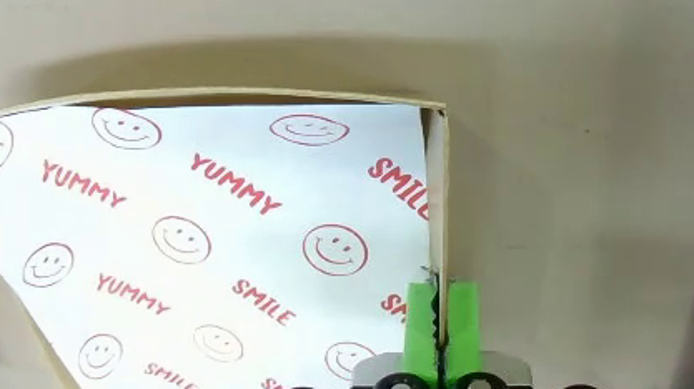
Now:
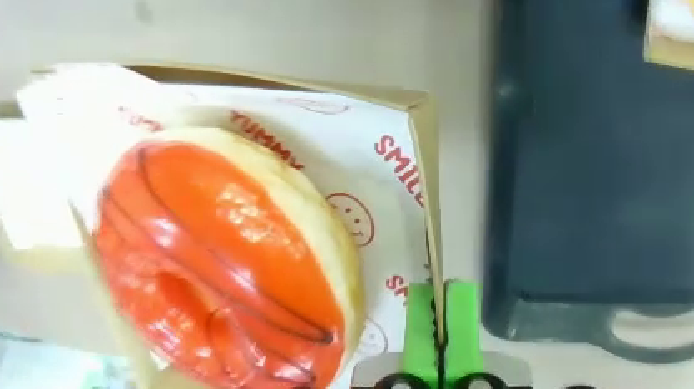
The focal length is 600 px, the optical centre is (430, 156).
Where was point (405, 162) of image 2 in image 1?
moved
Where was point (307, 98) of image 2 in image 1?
moved
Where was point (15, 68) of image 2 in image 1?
out of view
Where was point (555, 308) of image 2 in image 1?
out of view
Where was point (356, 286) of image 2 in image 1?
moved
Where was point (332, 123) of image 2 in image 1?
moved
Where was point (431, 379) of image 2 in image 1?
on the gripper
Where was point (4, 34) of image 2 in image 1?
out of view
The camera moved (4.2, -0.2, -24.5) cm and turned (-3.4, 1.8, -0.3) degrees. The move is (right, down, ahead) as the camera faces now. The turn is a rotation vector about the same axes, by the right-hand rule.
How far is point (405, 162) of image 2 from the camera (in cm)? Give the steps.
Same point in image 1: it moved, so can't triangulate
Depth by eye ≈ 13.6 cm
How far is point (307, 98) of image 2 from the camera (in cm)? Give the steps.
Same point in image 1: it moved, so can't triangulate
Depth by eye ≈ 13.2 cm
